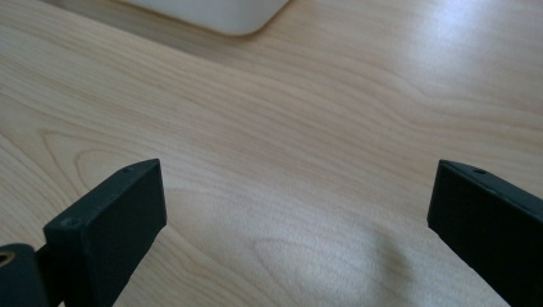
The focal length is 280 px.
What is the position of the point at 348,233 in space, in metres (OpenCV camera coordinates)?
(0.032, 0.032, 0.113)

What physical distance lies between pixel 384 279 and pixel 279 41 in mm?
155

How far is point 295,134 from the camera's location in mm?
142

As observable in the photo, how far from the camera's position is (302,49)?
183mm

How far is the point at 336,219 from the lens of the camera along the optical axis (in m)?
0.116

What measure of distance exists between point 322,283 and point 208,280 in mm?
42

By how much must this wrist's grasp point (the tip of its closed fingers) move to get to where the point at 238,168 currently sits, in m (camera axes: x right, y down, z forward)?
(-0.024, -0.002, 0.019)

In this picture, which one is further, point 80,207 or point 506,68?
point 506,68

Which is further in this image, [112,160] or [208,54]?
[208,54]

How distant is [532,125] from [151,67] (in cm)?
21.8

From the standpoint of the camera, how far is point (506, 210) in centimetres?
6.7

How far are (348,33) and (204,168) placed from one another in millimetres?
139

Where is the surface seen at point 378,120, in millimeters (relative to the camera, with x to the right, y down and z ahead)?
(57, -18, 147)

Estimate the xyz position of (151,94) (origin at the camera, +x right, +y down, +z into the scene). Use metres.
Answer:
(-0.069, -0.035, 0.162)

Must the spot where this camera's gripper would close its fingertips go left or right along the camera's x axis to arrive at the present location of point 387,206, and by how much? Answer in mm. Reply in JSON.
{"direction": "right", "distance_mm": 41}

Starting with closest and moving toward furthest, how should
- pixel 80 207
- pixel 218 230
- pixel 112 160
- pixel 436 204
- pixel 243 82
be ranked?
pixel 80 207
pixel 436 204
pixel 218 230
pixel 112 160
pixel 243 82

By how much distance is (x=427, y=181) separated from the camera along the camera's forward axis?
0.413 ft

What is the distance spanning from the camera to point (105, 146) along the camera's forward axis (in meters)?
0.141

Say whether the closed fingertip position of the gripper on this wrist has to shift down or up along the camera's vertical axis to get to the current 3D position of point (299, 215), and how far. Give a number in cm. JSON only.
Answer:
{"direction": "down", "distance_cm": 1.8}

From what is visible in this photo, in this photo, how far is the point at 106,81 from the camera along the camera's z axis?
0.169 meters

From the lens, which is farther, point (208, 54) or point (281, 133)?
point (208, 54)

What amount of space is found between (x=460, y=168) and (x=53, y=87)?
0.211 metres

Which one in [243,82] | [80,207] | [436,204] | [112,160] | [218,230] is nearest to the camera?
[80,207]

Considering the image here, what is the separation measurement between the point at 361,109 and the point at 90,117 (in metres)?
0.150

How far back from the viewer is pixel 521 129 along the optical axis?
142 mm

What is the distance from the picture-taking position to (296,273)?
10.4cm

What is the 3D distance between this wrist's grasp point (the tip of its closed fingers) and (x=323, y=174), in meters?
0.023
